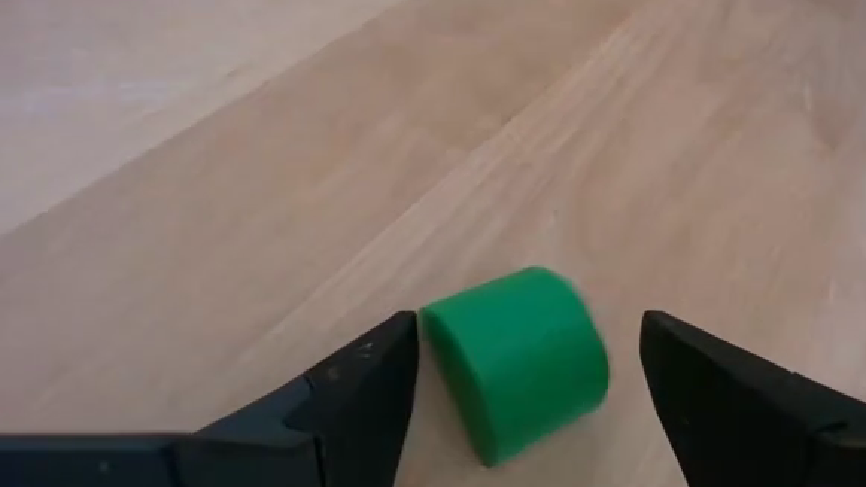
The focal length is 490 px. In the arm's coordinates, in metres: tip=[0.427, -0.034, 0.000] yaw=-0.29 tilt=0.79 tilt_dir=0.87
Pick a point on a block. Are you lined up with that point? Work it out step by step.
Block: pixel (519, 361)
Going straight down, the gripper lands at: (525, 340)
Gap right in the image ≈ -0.007 m
Gap up in the image ≈ -0.006 m
Image right, in the arm's axes = (cos(yaw), sin(yaw)) = (cos(-0.29), sin(-0.29)) = (0.958, -0.286)
Image up, in the arm's axes = (-sin(yaw), cos(yaw)) = (0.286, 0.958)
Move = gap right × image right + gap up × image up = -0.007 × (0.958, -0.286) + (-0.006) × (0.286, 0.958) = (-0.008, -0.004) m
Goal = tip + move = (0.427, -0.034) + (-0.008, -0.004) = (0.419, -0.038) m
Distance to move = √((-0.008)² + (-0.004)²) = 0.009 m
Lined up (within 0.02 m)? 0.009 < 0.02, so yes
